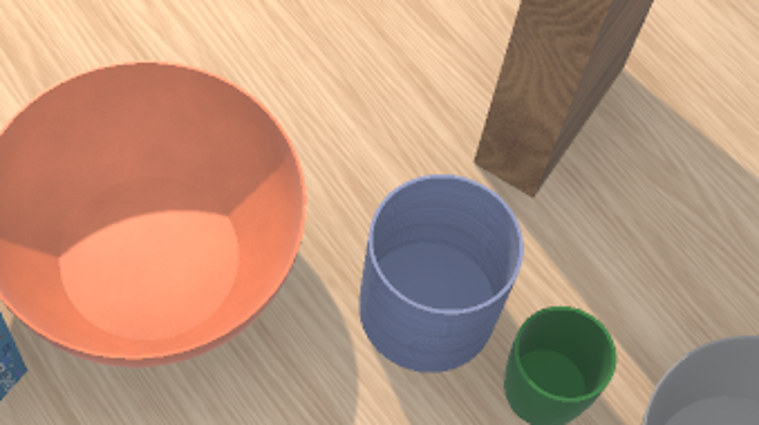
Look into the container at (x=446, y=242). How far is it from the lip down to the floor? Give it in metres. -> ~0.056 m.
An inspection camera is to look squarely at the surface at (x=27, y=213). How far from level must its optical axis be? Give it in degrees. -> ~35 degrees.
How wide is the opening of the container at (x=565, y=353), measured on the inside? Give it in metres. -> ~0.034 m.
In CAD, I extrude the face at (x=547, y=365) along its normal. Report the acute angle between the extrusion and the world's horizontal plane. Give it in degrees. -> ~90 degrees.
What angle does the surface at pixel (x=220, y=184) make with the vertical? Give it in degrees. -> ~42 degrees.
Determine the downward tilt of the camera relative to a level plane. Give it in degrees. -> ~63 degrees.
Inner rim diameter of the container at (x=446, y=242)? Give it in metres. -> ~0.053 m.
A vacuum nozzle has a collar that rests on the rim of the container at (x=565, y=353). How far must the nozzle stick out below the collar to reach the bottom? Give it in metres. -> ~0.037 m.
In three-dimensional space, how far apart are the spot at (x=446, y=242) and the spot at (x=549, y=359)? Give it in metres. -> ~0.062 m.
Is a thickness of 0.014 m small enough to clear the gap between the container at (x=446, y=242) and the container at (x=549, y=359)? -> No.
